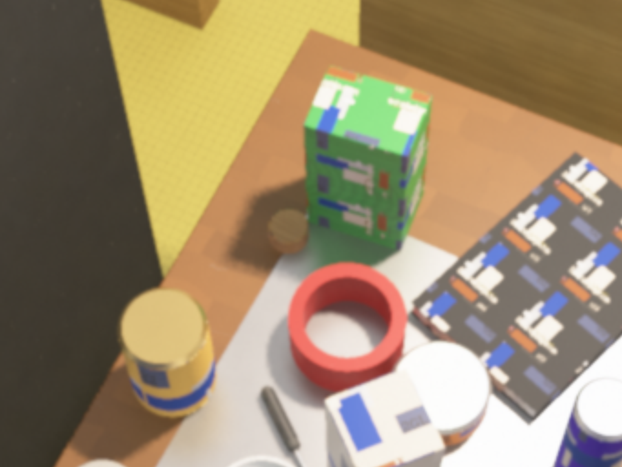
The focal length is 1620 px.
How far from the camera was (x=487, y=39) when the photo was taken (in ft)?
5.600

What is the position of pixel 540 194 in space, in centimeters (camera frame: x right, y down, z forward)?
(20.5, -3.5, 146.1)

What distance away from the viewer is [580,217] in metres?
1.449

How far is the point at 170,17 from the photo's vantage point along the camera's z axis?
2.701 m

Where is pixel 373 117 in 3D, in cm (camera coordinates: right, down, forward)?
(5.0, -9.4, 133.2)

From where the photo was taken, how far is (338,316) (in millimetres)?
1430

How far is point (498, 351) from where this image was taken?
139.0 cm

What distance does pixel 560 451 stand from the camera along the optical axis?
4.320 feet

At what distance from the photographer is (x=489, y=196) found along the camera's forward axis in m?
1.488

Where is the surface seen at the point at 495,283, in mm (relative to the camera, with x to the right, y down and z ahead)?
(160, 44, 1420)

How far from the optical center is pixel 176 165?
8.440ft

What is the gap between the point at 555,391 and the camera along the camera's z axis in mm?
1371

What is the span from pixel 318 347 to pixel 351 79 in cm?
22.6
